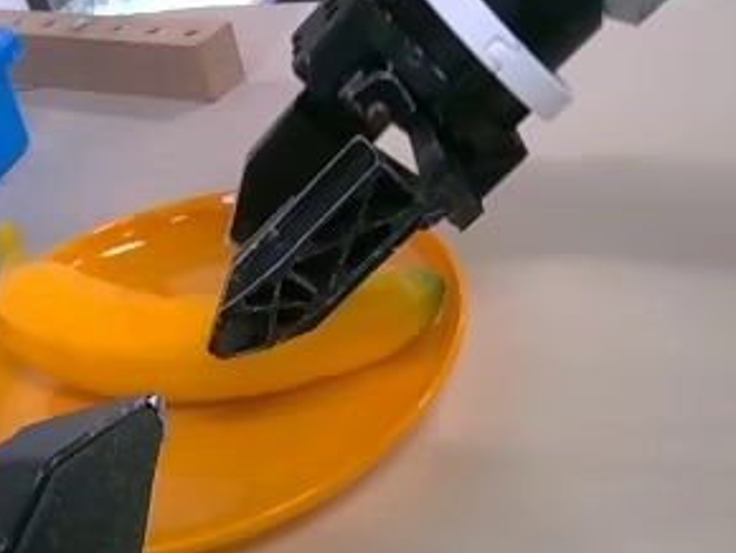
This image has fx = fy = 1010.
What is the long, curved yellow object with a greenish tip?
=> It is a banana.
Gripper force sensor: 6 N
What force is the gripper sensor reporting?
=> The gripper force sensor reports 6 N.
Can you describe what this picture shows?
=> A black robot gripper reaches over a yellow banana lying on an orange plate on a pale tabletop, with part of another black gripper finger at the lower left.
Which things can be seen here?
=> There is a banana, an orange plate, black robot gripper parts, a brown block-like object with holes along it, and part of a blue object.
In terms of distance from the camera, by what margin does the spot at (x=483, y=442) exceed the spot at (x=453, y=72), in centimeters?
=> 4.3 centimeters
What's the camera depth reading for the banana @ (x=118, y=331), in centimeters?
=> 33.7 centimeters
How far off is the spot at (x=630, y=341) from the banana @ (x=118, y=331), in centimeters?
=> 17.1 centimeters
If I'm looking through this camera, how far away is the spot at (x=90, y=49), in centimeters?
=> 60.8 centimeters
